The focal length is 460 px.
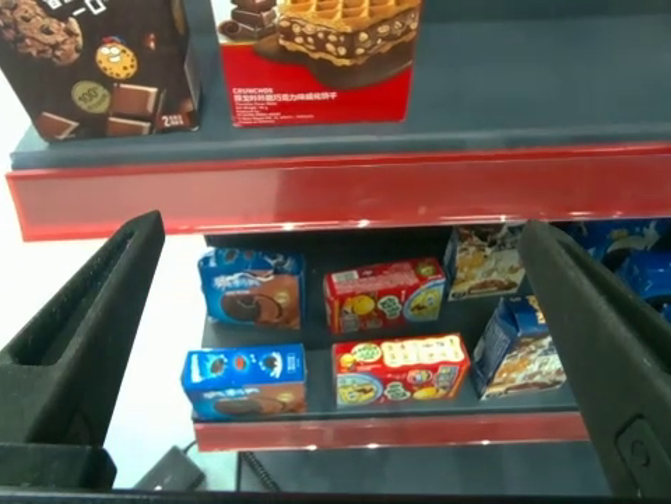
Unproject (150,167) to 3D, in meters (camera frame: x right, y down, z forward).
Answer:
(-0.096, -0.044, 0.231)

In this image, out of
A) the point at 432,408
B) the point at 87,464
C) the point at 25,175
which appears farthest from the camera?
the point at 432,408

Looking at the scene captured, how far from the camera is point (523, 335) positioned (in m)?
0.444

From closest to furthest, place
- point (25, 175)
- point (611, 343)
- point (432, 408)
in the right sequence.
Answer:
point (611, 343), point (25, 175), point (432, 408)

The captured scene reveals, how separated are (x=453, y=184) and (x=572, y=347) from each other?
149 mm

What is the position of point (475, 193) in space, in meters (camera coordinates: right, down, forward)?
(0.073, -0.030, 0.247)

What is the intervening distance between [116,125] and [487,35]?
0.778 ft

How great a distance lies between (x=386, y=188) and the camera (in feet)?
0.792

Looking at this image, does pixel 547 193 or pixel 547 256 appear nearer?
pixel 547 256

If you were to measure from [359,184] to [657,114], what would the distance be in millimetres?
164

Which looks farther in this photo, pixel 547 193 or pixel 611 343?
pixel 547 193

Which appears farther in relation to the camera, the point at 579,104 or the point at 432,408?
the point at 432,408

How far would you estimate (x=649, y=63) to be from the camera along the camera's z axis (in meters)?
0.289

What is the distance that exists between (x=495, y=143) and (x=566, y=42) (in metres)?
0.119

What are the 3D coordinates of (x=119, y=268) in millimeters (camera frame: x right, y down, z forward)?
(-48, 4, 98)

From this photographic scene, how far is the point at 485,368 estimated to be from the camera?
518 millimetres

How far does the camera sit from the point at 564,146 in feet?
0.805

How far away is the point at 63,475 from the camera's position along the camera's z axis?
62 mm

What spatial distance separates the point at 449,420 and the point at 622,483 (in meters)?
0.471

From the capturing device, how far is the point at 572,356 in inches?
4.15

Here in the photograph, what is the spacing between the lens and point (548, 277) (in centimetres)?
11.6

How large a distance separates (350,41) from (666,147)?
17.1 centimetres

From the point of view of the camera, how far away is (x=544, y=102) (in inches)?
10.25
